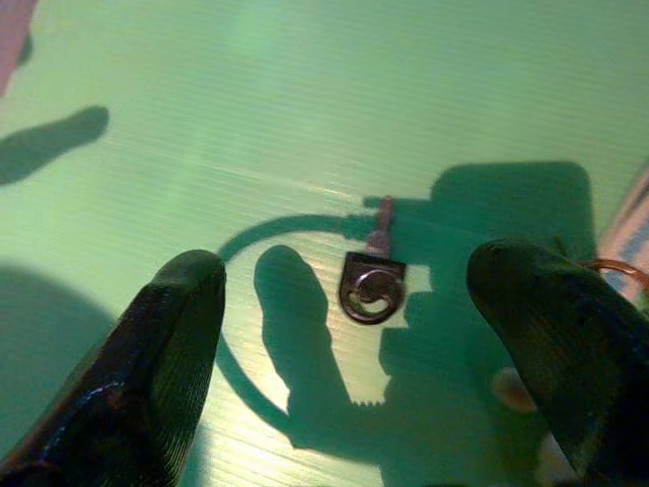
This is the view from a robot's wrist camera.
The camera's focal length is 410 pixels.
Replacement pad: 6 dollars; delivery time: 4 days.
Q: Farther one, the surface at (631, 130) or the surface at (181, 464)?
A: the surface at (631, 130)
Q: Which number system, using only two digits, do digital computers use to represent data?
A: The binary system
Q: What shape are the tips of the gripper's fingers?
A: Rounded and blunt
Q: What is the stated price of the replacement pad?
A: The stated price of the replacement pad is 6 dollars.
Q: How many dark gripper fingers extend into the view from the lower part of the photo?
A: Two dark gripper fingers extend into the view.
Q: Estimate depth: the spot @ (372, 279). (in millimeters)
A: ~124 millimetres
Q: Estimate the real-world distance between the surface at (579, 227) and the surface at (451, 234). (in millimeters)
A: ~37 millimetres
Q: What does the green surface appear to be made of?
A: The green surface appears to be made of plastic.
